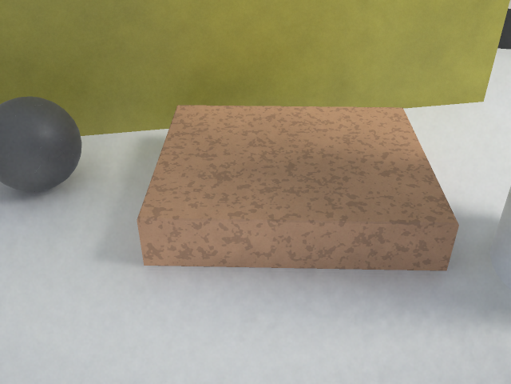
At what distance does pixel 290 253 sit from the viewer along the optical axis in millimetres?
261

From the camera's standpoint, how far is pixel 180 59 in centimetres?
36.8

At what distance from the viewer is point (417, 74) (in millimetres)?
410

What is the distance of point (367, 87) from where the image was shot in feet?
1.337

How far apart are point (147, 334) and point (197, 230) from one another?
0.175ft

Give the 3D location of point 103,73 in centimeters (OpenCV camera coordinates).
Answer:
(-10.5, -8.2, 36.3)

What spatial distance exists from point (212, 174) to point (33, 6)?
16.5 centimetres

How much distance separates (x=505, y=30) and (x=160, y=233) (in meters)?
0.446

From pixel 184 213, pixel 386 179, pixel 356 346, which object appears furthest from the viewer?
pixel 386 179

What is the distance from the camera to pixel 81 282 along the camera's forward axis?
260 mm

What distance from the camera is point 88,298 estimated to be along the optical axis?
0.821 ft

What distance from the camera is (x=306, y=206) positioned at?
10.23 inches

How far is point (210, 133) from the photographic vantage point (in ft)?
1.063

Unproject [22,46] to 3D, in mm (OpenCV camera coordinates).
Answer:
(-152, -95, 344)

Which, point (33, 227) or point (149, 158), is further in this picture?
point (149, 158)

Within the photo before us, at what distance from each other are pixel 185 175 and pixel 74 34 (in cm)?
13.9

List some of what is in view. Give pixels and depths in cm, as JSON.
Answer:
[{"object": "ball", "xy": [37, 144], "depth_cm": 29.2}]

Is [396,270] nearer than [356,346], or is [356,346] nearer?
[356,346]
